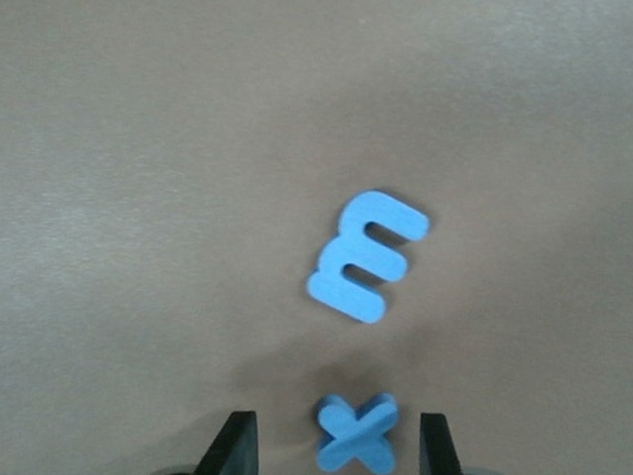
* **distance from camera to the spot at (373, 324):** 6.5 inches
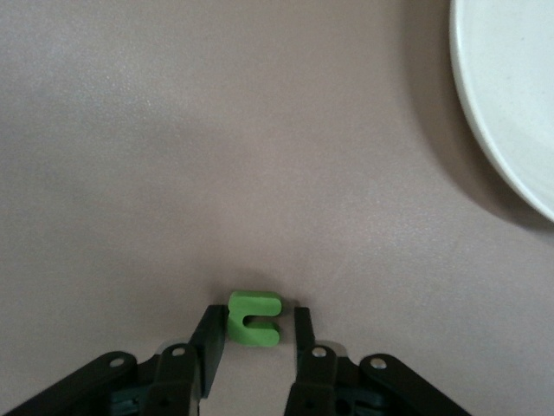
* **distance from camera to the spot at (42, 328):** 5.9 inches
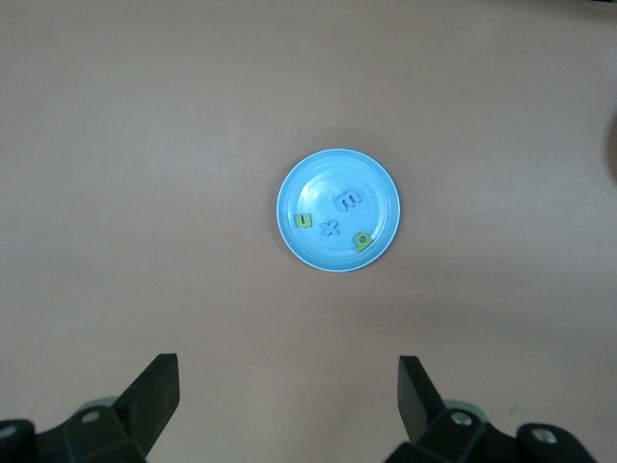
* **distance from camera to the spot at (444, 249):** 24.8 inches
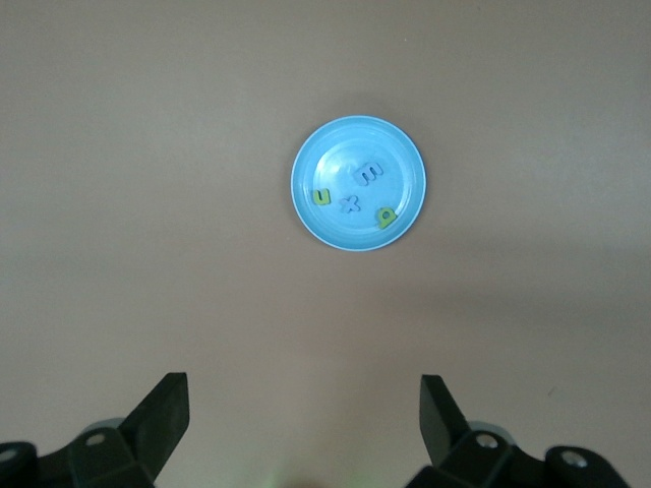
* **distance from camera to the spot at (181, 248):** 25.5 inches
